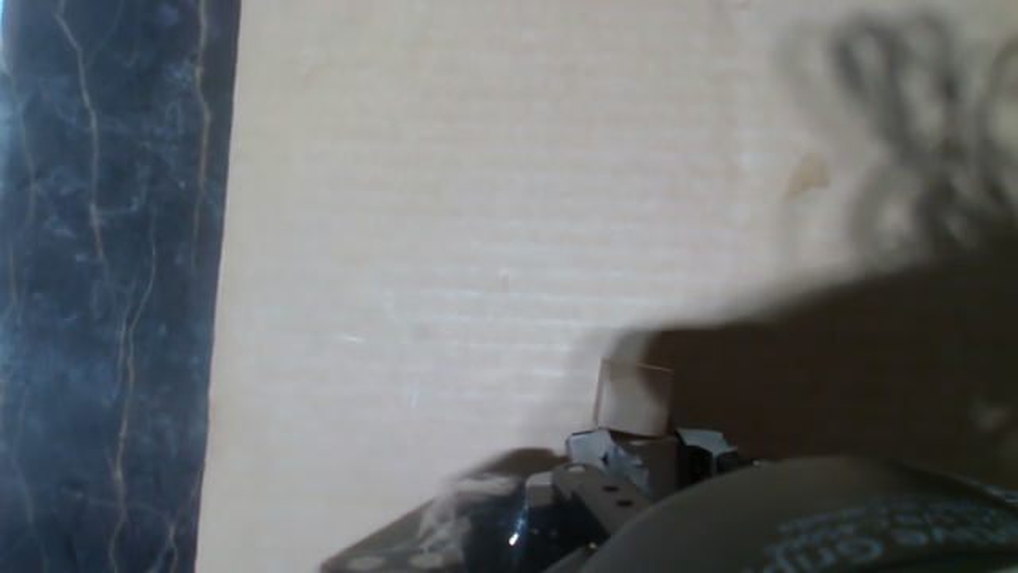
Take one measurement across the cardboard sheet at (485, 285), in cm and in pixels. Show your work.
Physical size ≈ 18.0 cm
Edges: (221, 285), (788, 285)
Size in pixels = 788 - 221 = 567 px
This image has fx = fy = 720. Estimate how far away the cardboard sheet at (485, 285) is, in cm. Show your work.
Depth = focal length × physical size / size in pixels = 720 × 18.0 / 567 = 22.9 cm
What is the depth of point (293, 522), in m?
0.220
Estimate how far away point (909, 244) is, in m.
0.226
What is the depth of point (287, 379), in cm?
22.8
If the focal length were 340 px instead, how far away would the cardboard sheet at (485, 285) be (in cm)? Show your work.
Depth = focal length × physical size / size in pixels = 340 × 18.0 / 567 = 10.8 cm
